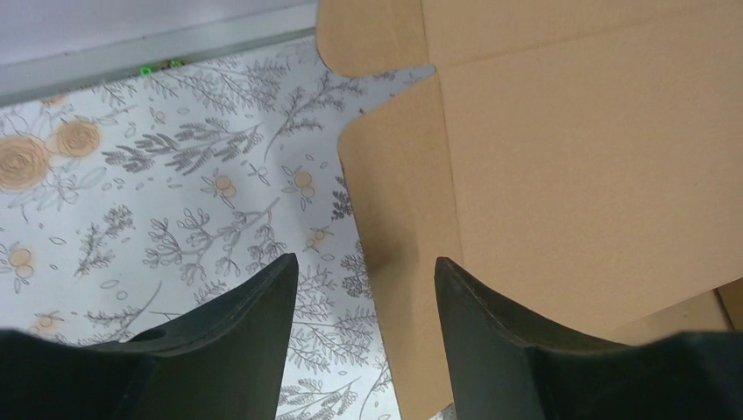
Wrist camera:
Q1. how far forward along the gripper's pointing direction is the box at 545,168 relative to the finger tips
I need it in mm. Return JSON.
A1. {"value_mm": 52}

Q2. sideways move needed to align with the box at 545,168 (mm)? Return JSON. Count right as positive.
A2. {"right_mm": 85}

